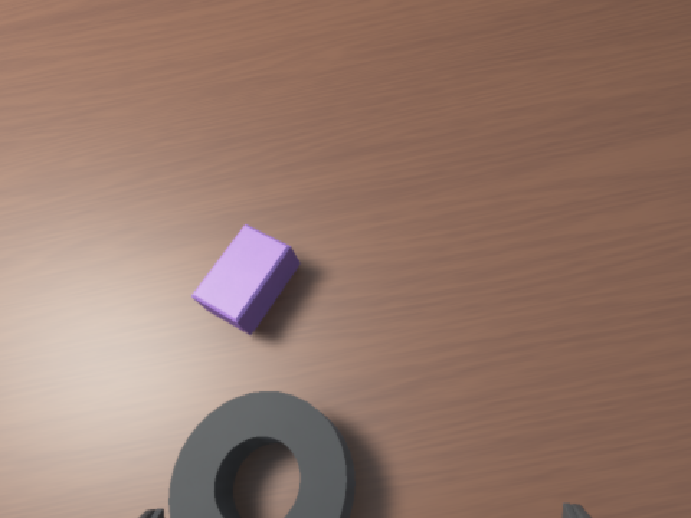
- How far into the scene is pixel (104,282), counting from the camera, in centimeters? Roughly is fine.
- 27cm
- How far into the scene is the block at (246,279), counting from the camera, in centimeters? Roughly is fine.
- 24cm
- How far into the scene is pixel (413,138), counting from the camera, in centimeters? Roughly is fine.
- 28cm
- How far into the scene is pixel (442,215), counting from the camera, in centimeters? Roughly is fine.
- 26cm
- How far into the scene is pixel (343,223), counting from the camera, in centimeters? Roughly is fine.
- 26cm
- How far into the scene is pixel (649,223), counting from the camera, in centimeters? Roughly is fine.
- 24cm
